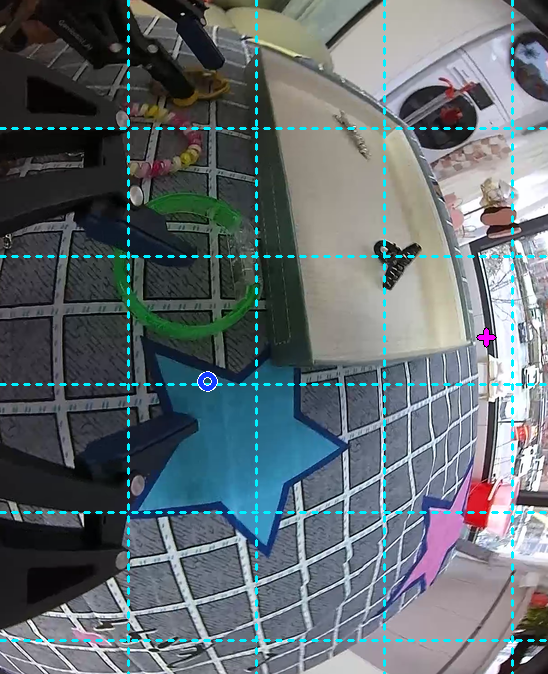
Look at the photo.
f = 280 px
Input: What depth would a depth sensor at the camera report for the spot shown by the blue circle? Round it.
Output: 13 centimetres
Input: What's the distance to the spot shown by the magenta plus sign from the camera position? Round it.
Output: 145 centimetres
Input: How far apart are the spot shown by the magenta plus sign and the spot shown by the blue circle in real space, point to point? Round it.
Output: 195 centimetres
